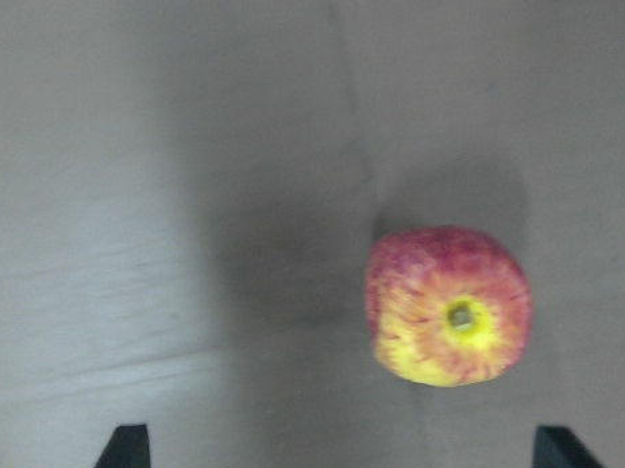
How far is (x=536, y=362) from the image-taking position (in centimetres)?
26.5

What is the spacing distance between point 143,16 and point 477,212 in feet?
0.49

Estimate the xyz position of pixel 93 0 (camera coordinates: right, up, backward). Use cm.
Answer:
(-8.2, 8.8, -23.3)

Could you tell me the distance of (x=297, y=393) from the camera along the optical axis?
0.27 metres

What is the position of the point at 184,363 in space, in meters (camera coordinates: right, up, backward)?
(-0.054, -0.055, -0.264)

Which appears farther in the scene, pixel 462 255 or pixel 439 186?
pixel 439 186

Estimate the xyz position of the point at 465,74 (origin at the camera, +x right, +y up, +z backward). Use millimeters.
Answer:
(58, 60, -242)

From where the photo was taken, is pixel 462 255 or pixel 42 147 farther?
pixel 42 147

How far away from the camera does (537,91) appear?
24.4 cm

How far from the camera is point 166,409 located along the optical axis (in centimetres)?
26.7

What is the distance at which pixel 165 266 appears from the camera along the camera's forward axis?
0.26 m

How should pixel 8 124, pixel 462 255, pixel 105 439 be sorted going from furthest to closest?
1. pixel 105 439
2. pixel 8 124
3. pixel 462 255

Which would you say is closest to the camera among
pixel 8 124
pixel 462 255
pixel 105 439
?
pixel 462 255

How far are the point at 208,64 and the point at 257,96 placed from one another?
22 millimetres

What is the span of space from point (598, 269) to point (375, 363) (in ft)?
0.32

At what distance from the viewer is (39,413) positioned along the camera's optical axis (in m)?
0.27

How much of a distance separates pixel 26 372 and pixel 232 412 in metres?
0.09

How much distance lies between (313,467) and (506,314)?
0.11 metres

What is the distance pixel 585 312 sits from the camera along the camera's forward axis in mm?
261

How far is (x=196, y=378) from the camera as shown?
26.5cm

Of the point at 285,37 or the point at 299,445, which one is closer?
the point at 285,37

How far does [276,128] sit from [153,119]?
0.158ft

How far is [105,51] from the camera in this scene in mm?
238
